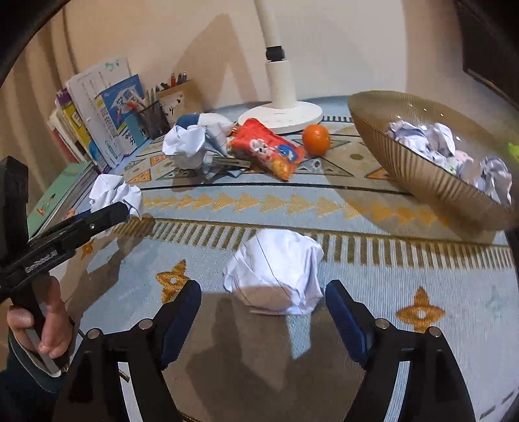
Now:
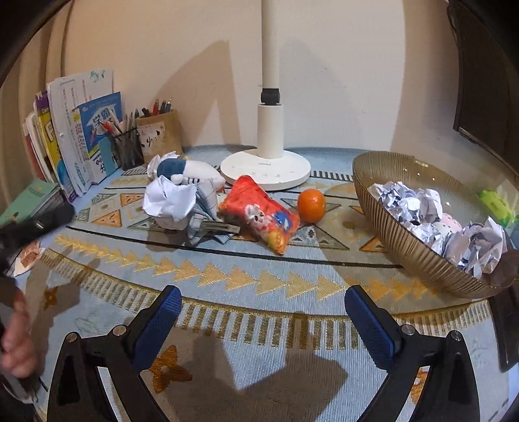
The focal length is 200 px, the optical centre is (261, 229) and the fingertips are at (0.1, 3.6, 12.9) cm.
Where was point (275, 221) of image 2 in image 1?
[278, 151]
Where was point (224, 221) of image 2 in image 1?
[235, 157]
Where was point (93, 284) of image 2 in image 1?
[125, 226]
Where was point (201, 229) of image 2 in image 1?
[213, 164]
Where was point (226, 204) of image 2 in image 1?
[234, 141]
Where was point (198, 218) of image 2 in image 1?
[209, 154]
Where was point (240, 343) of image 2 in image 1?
[240, 253]
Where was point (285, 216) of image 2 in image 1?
[290, 149]
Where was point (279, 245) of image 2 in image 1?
[282, 172]
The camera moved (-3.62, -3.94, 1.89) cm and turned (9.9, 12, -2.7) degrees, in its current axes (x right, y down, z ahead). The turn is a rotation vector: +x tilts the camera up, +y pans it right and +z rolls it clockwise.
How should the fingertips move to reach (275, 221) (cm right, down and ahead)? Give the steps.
In image 1: (278, 151)
Lens distortion: small
With the camera's turn undone = (278, 151) rotated by (-9.9, -12, 2.7) degrees = (239, 188)
Parallax in x = 239 - 275 = -36 px
Pixels from centre = 239 - 261 = -22 px
Depth = (focal length · move right - pixels from centre · move ahead) / parallax = (200 · (-3.62) - (-22) · 1.89) / (-36) = (-724 - (-41.58)) / (-36) = -682.42 / (-36) = 19.0 cm
Right of the camera = (x - centre x) · depth / focal length = (275 - 261) · 19.0 / 200 = 1.3 cm
Down from the camera = (y - centre y) · depth / focal length = (221 - 229) · 19.0 / 200 = -0.8 cm
Offset = (right, down, depth) - fingertips = (1.3, -0.8, 19.0) - (0.1, 3.6, 12.9) = (1.2, -4.4, 6.1) cm
Between the fingers? no
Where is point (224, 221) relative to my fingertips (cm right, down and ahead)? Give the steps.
In image 1: (235, 157)
Lens distortion: too large to triangulate
Depth ≈ 20.4 cm
Right of the camera = (x - centre x) · depth / focal length = (224 - 261) · 20.4 / 200 = -3.8 cm
Down from the camera = (y - centre y) · depth / focal length = (221 - 229) · 20.4 / 200 = -0.8 cm
Offset = (right, down, depth) - fingertips = (-3.8, -0.8, 20.4) - (0.1, 3.6, 12.9) = (-3.9, -4.4, 7.5) cm
Between the fingers? no
